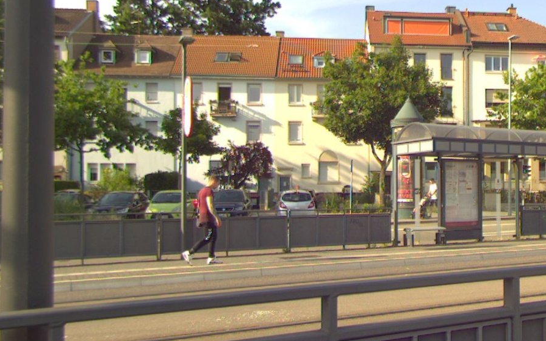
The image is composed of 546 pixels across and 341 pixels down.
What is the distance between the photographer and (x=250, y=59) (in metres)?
50.2

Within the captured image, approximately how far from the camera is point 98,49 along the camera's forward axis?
51.3 m

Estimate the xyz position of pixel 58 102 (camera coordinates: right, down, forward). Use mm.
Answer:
(-8299, -2583, 26129)

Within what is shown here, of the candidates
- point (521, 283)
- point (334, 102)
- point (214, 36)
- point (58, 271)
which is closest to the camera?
point (521, 283)

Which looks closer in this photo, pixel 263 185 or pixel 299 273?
pixel 299 273

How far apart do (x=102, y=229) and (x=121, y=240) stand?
40cm

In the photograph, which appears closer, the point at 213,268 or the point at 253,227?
the point at 213,268

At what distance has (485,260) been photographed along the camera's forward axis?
1196cm

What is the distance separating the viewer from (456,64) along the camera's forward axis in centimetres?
4761

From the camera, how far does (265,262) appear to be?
36.6ft

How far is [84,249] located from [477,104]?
1599 inches

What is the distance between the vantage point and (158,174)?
43.6 meters

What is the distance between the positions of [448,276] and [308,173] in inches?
1522

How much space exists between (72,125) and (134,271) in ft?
60.0

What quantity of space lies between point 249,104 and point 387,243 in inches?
1400

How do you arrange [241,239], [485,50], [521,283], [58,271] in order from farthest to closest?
[485,50], [241,239], [58,271], [521,283]

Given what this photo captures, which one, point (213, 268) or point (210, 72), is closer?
point (213, 268)

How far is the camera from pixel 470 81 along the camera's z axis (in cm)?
4744

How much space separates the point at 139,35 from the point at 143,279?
152ft

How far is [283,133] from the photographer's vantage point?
48.9m

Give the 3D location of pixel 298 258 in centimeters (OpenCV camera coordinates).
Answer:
(51, 159, 1135)

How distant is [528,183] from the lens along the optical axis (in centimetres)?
4496

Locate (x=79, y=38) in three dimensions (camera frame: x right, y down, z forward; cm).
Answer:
(-1525, -1028, 5297)
